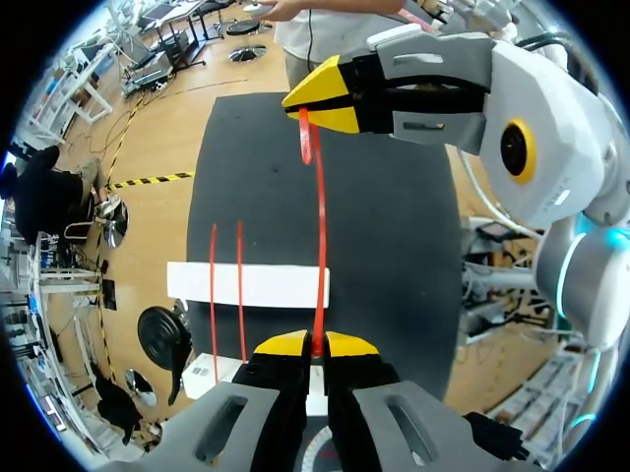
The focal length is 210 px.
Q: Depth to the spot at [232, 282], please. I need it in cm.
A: 30.0
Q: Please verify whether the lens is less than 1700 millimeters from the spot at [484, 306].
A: Yes.
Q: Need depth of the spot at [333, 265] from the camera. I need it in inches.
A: 17.0
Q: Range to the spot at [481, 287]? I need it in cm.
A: 100.2
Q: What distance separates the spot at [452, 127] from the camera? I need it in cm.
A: 9.1
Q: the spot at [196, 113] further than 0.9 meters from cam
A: Yes.
